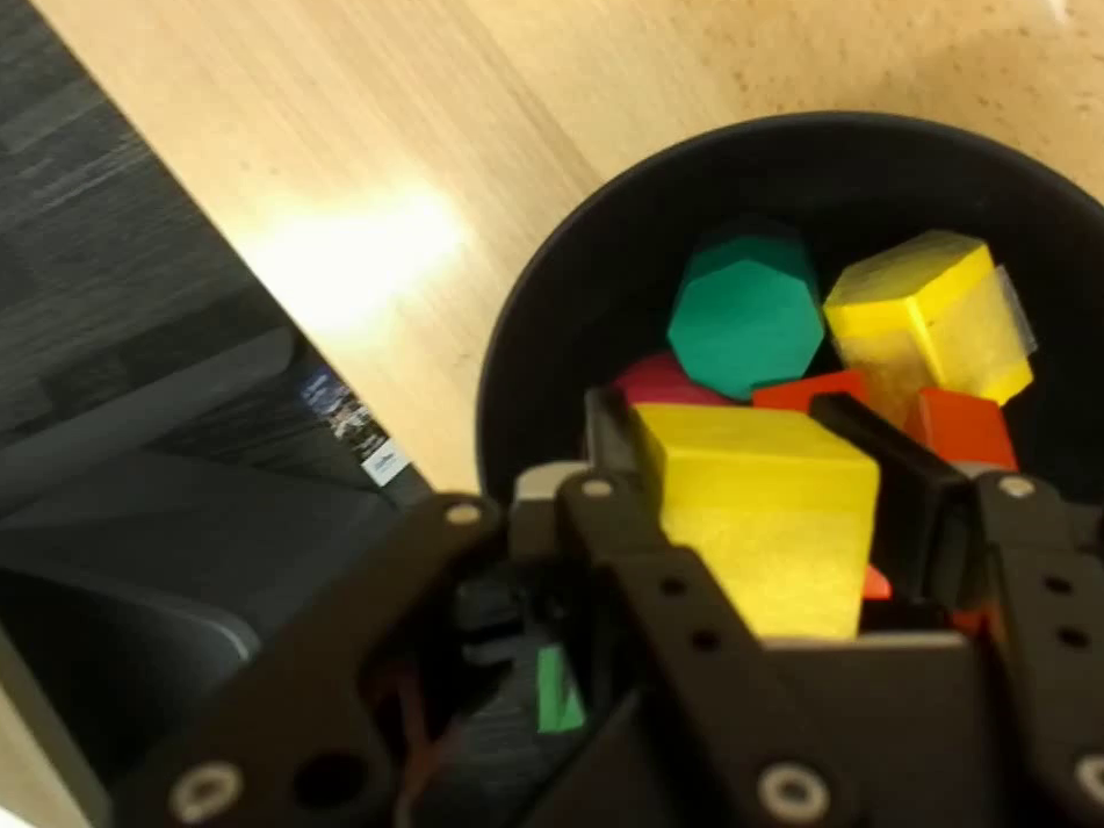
Would the black bowl @ (858, 135) get closer to the centre if the camera's view shifted left?
Answer: No.
Suppose a lens blur is added that grows stronger with distance from the camera. Which of the yellow block @ (766, 527) or the teal block @ (748, 329) would be less blurred?
Answer: The yellow block.
